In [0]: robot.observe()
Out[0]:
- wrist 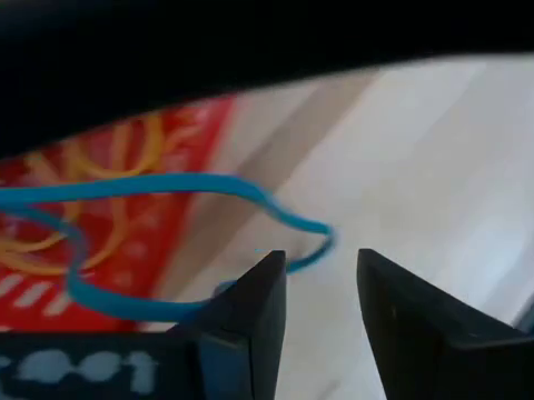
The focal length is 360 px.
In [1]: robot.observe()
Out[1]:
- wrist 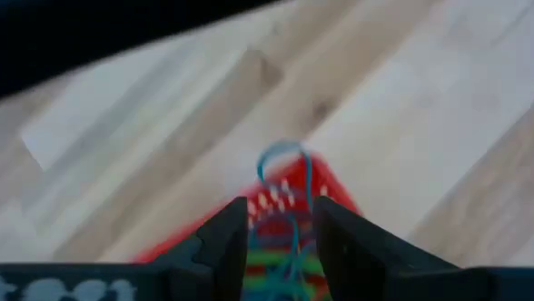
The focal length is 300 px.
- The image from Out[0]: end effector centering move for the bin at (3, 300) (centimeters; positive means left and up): 9.4, -0.6
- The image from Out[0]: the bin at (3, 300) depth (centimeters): 10.3
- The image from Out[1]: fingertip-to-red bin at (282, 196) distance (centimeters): 8.2
